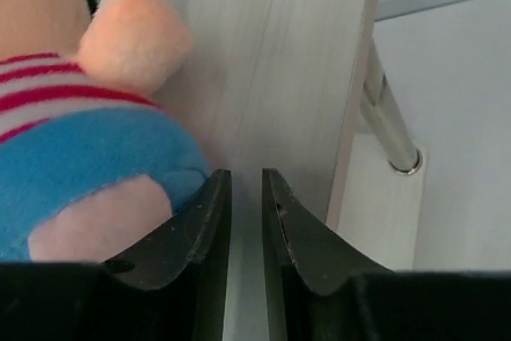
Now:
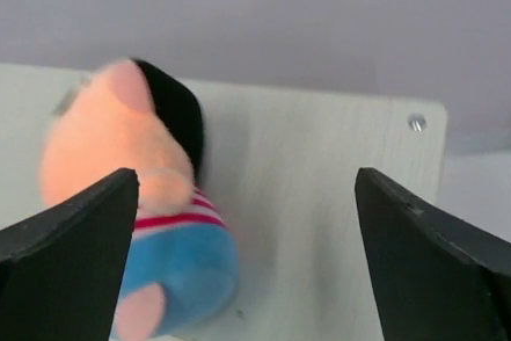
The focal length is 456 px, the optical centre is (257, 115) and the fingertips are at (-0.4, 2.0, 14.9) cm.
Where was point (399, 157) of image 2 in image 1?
[290, 33]
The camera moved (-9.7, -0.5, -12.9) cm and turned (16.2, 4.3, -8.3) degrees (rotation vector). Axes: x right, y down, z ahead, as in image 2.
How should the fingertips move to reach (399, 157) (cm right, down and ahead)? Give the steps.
Same point in image 1: (290, 33)
Lens distortion: small
Corrected for the turn = (290, 33) rotated by (-16.2, -4.3, 8.3) degrees = (257, 166)
Shift in x = 257 - 399 = -142 px
Pixels from centre = 257 - 257 = 0 px
Depth = (focal length · move right - pixels from centre · move ahead) / shift = (456 · (-9.7) - 0 · (-12.9)) / (-142) = (-4423.2 - 0) / (-142) = -4423.2 / (-142) = 31.1 cm
Right of the camera = (x - centre x) · depth / focal length = (399 - 257) · 31.1 / 456 = 9.7 cm
Down from the camera = (y - centre y) · depth / focal length = (157 - 115) · 31.1 / 456 = 2.9 cm
From the fingertips = (right, down, depth) - fingertips = (9.7, 2.9, 31.1) - (-0.4, 2.0, 14.9) = (10.1, 0.9, 16.2) cm
Would closing now pinch that exact spot? no
